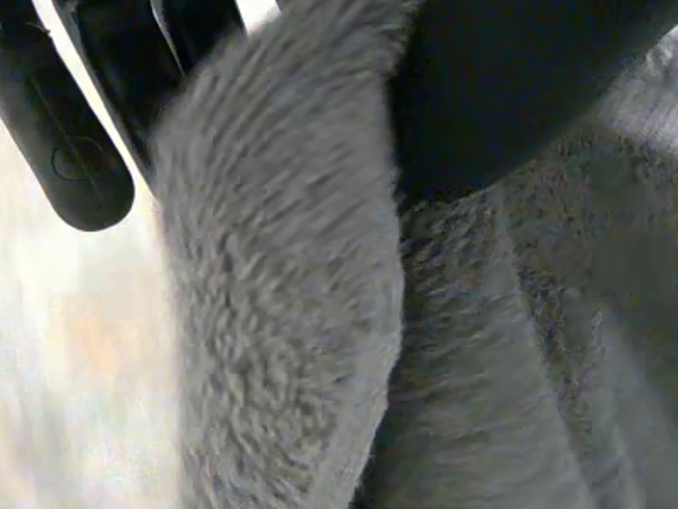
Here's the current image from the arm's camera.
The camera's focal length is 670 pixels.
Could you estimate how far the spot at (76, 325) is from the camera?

About 0.496 m.

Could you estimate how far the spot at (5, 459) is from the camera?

About 0.475 m.

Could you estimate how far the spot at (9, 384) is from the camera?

About 0.482 m.

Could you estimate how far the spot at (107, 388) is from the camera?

About 0.493 m.

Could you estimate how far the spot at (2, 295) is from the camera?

About 0.491 m.

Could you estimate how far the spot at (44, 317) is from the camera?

About 0.493 m.

